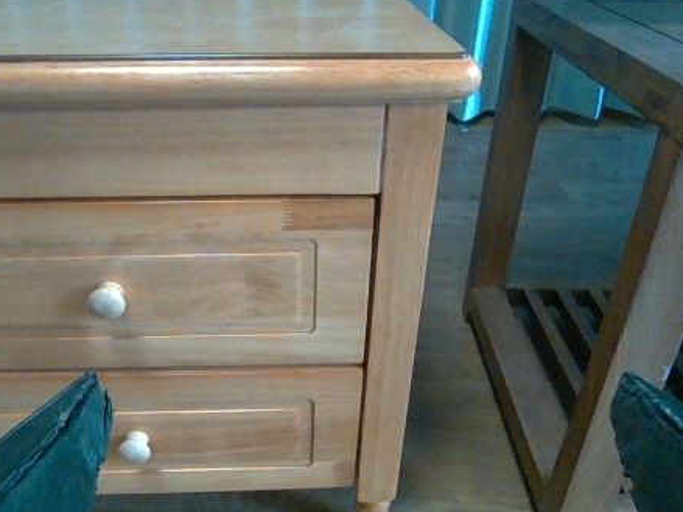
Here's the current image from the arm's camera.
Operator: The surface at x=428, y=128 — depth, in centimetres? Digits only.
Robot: 38.7
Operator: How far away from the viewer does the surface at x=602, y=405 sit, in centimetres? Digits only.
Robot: 52.1
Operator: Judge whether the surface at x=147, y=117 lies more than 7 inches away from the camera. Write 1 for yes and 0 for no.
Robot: 1
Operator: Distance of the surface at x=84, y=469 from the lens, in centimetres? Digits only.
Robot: 8.8
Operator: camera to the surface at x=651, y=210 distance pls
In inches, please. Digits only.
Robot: 17.5
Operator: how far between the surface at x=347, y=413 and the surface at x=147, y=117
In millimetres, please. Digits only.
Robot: 289
